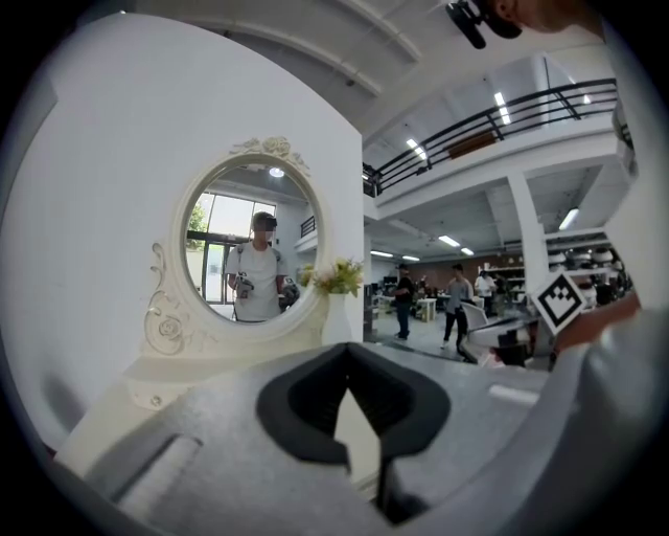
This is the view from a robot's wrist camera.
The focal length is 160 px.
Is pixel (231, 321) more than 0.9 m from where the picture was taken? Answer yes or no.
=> no
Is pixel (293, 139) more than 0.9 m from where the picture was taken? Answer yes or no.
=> no
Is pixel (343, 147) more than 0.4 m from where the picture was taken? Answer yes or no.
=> yes
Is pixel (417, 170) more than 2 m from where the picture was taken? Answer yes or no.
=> yes
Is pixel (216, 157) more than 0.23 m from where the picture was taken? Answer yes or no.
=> yes
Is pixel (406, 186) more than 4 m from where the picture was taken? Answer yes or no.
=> no
